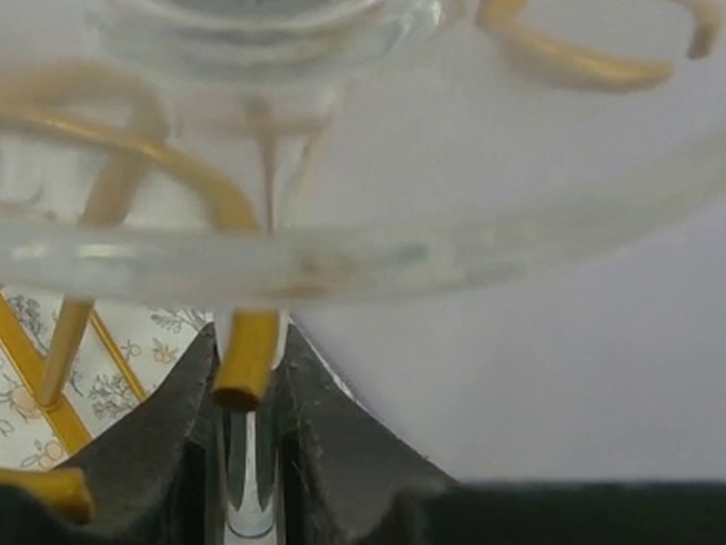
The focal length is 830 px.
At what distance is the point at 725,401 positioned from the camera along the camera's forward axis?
1.044 feet

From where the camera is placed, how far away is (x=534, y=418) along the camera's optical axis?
388mm

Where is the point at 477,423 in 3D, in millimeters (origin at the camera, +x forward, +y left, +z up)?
(418, -54, -74)

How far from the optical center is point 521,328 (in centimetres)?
36.3

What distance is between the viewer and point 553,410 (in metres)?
0.379

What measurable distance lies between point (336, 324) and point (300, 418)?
352 mm

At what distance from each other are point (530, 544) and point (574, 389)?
34.2 cm

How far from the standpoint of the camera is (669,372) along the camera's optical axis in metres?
0.326

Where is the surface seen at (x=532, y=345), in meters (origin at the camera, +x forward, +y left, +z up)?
(0.365, -0.070, -0.031)

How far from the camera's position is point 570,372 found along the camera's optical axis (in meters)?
0.359

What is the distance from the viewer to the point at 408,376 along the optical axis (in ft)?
1.426

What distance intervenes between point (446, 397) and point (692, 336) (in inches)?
5.57

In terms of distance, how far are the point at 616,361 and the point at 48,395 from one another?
25.1 cm

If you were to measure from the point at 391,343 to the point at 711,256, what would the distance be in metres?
0.177

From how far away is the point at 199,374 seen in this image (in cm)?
11.2

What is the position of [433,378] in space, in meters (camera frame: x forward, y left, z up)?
(0.422, -0.033, -0.052)

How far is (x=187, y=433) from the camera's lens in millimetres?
90
